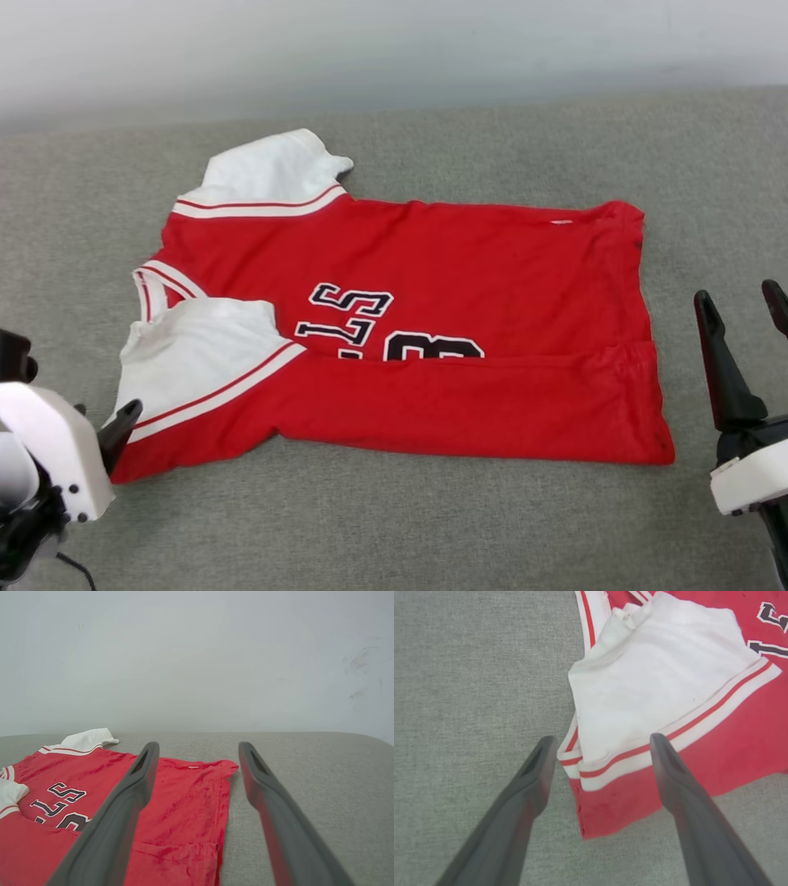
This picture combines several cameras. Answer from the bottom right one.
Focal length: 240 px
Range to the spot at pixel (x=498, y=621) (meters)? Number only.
0.165
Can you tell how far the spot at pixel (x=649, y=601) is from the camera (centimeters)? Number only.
16.1
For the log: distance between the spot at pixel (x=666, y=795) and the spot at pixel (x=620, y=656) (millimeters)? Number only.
111
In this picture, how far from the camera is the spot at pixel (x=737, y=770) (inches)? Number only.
6.2
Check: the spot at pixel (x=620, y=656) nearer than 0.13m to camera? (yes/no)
no
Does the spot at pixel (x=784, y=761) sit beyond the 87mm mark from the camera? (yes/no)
yes
